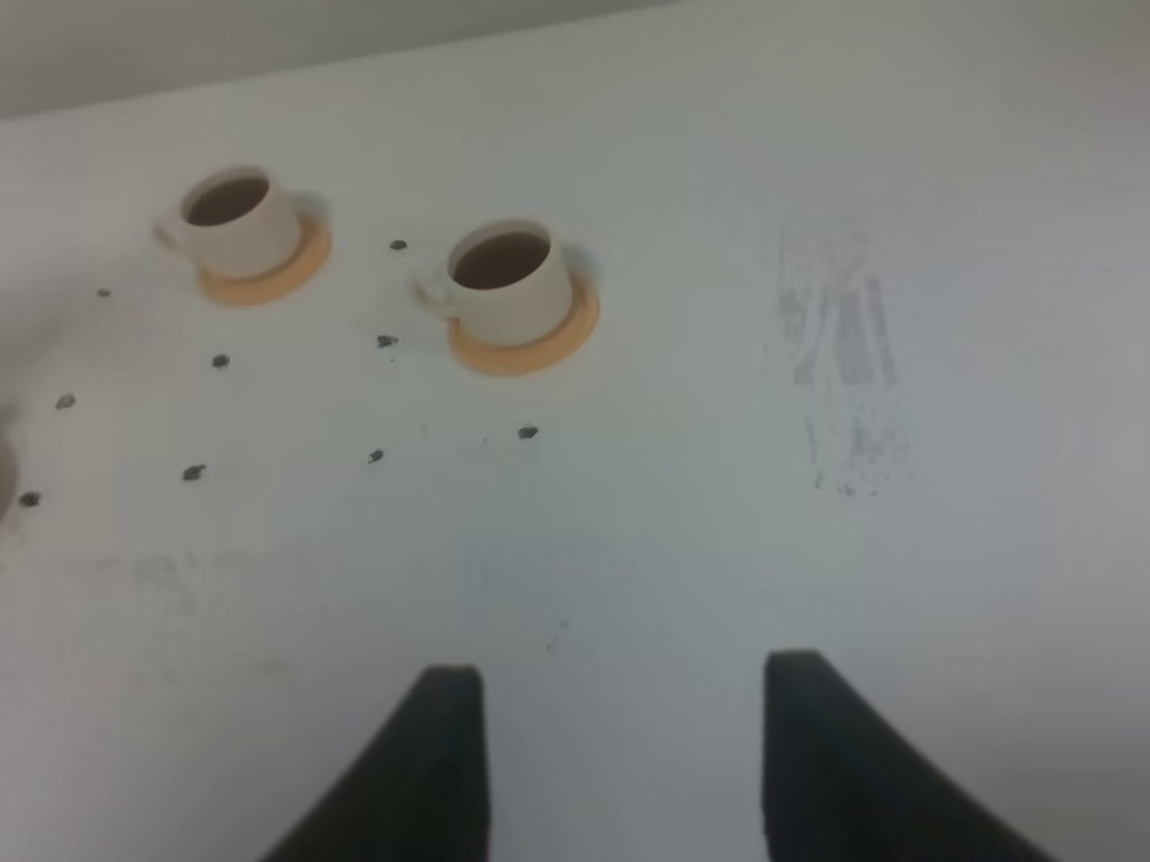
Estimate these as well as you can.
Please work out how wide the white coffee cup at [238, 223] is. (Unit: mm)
61 mm

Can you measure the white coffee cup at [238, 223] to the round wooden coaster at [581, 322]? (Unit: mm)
185 mm

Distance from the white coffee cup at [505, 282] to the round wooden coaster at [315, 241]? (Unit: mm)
141 mm

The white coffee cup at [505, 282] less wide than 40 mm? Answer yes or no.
no

